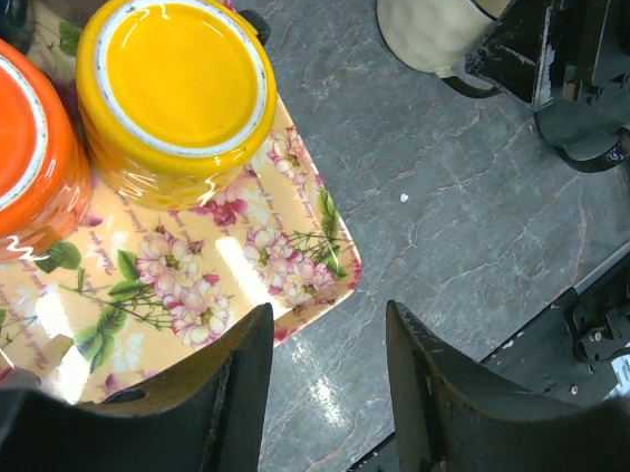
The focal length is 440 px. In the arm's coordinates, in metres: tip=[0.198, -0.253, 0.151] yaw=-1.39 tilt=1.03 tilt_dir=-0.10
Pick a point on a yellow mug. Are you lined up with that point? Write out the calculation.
Yellow mug: pixel (177, 96)
Where the gripper would land, going straight down: (238, 307)
Offset right in the image ≈ -0.047 m
Offset up in the image ≈ 0.089 m
Image right, in the arm's axes = (cos(yaw), sin(yaw)) = (cos(-1.39), sin(-1.39)) = (0.180, -0.984)
Image up, in the arm's axes = (-sin(yaw), cos(yaw)) = (0.984, 0.180)
Move = offset right × image right + offset up × image up = -0.047 × (0.180, -0.984) + 0.089 × (0.984, 0.180) = (0.079, 0.062) m
New position = tip + move = (0.198, -0.253) + (0.079, 0.062) = (0.277, -0.191) m
Length of the move = √(0.079² + 0.062²) = 0.100 m
Lined up (within 0.02 m)? 0.100 ≥ 0.02, so no
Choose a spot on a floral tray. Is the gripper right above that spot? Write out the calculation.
Floral tray: pixel (143, 286)
Where the gripper would land, going straight down: (238, 307)
Offset right in the image ≈ -0.056 m
Offset up in the image ≈ 0.012 m
Image right, in the arm's axes = (cos(yaw), sin(yaw)) = (cos(-1.39), sin(-1.39)) = (0.180, -0.984)
Image up, in the arm's axes = (-sin(yaw), cos(yaw)) = (0.984, 0.180)
Move = offset right × image right + offset up × image up = -0.056 × (0.180, -0.984) + 0.012 × (0.984, 0.180) = (0.002, 0.057) m
New position = tip + move = (0.198, -0.253) + (0.002, 0.057) = (0.200, -0.196) m
Length of the move = √(0.002² + 0.057²) = 0.057 m
Lined up (within 0.02 m)? 0.057 ≥ 0.02, so no
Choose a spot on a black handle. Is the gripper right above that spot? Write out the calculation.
Black handle: pixel (623, 148)
Where the gripper would land, going straight down: (238, 307)
Offset right in the image ≈ 0.269 m
Offset up in the image ≈ 0.116 m
Image right, in the arm's axes = (cos(yaw), sin(yaw)) = (cos(-1.39), sin(-1.39)) = (0.180, -0.984)
Image up, in the arm's axes = (-sin(yaw), cos(yaw)) = (0.984, 0.180)
Move = offset right × image right + offset up × image up = 0.269 × (0.180, -0.984) + 0.116 × (0.984, 0.180) = (0.163, -0.244) m
New position = tip + move = (0.198, -0.253) + (0.163, -0.244) = (0.361, -0.497) m
Length of the move = √(0.163² + (-0.244)²) = 0.293 m
Lined up (within 0.02 m)? 0.293 ≥ 0.02, so no
